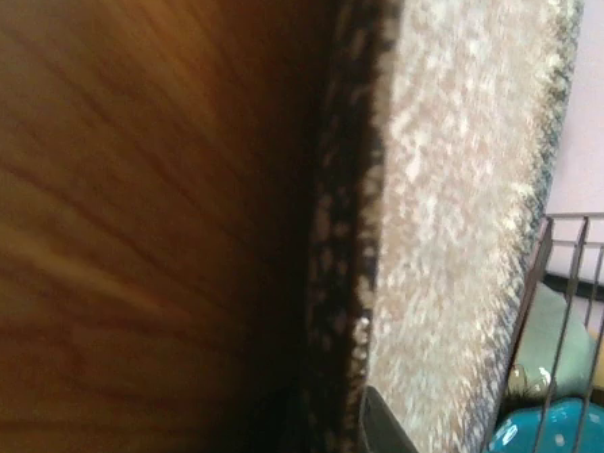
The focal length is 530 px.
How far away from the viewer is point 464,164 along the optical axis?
0.478 feet

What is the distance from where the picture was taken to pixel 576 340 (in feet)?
1.474

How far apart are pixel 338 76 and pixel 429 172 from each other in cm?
5.7

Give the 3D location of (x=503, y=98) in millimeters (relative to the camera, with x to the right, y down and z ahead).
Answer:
(65, -41, 168)

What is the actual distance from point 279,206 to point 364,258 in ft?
0.052

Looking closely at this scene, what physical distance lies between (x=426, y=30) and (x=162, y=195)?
69 mm

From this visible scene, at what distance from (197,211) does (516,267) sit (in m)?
0.216

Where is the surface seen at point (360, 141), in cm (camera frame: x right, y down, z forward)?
(0.7, -1.1, 6.8)

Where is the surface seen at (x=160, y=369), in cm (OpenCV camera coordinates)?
(-1.6, 1.7, 6.2)

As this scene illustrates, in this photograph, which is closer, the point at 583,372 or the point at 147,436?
the point at 147,436

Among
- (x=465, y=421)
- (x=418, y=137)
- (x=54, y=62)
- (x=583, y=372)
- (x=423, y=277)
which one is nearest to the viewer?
(x=54, y=62)

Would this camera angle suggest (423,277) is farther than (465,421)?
No

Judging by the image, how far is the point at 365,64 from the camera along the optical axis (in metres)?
0.066

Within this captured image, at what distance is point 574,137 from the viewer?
0.621 m

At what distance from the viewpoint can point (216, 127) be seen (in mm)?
61

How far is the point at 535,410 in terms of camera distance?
44.0 cm

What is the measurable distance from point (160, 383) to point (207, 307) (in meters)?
0.011

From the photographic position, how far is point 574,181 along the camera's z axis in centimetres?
70.2

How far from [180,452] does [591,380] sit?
0.452m

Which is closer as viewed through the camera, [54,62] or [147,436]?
[54,62]

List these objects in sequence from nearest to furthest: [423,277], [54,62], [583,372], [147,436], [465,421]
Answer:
[54,62]
[147,436]
[423,277]
[465,421]
[583,372]

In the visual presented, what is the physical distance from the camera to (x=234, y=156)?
6.5 cm

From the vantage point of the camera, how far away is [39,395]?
0.048 m
